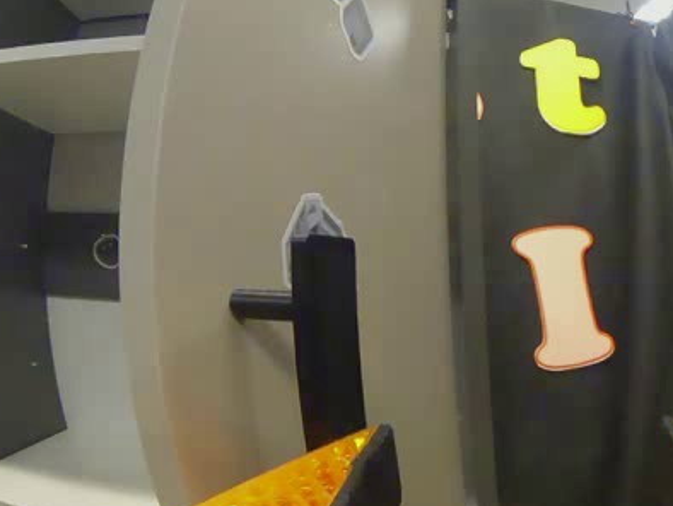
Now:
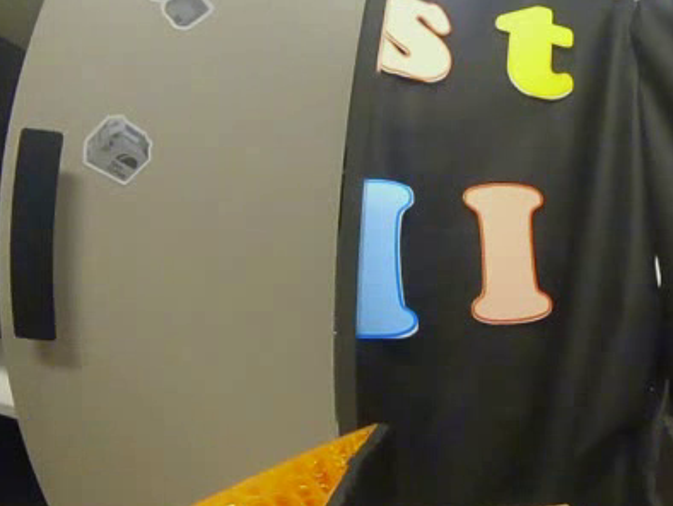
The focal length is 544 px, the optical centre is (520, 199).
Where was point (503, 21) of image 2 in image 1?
[526, 57]
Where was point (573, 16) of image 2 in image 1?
[595, 46]
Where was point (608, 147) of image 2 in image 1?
[649, 178]
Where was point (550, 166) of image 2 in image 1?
[594, 203]
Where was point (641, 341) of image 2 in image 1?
out of view
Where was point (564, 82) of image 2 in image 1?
[596, 116]
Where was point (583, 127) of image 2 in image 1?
[621, 159]
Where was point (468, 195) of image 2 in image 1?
[518, 242]
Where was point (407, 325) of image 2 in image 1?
hidden
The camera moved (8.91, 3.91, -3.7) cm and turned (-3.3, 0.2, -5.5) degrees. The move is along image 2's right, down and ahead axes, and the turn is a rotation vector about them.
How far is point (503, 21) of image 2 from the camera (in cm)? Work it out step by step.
Match in image 1: (526, 57)
Lens distortion: too large to triangulate
Depth ≈ 119.2 cm
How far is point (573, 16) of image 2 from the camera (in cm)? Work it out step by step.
Match in image 1: (595, 46)
Lens distortion: too large to triangulate
Depth ≈ 127.7 cm
